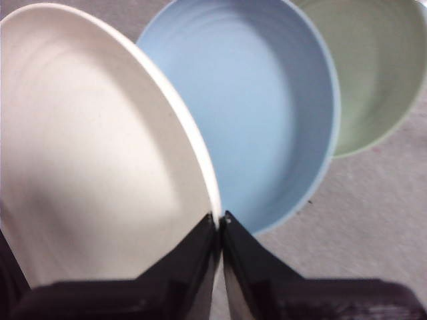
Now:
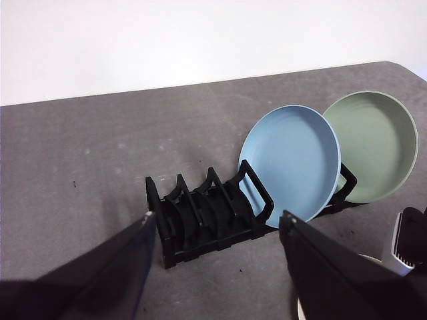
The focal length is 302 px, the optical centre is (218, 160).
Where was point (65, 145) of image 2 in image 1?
out of view
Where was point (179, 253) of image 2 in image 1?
out of view
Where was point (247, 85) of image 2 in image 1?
out of view
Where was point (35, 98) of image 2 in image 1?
out of view
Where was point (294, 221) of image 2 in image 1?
on the gripper
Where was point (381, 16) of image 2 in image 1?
out of view
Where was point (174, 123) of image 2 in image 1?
out of view
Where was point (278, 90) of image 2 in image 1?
out of view
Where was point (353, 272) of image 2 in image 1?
on the gripper
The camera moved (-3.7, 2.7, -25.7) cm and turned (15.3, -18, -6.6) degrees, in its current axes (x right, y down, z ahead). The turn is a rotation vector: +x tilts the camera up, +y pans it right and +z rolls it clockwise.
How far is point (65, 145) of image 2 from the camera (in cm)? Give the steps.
Same point in image 1: out of view, so can't triangulate
Estimated depth ≈ 62.8 cm
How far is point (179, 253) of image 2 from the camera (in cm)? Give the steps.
Same point in image 1: out of view, so can't triangulate
Estimated depth ≈ 45.7 cm
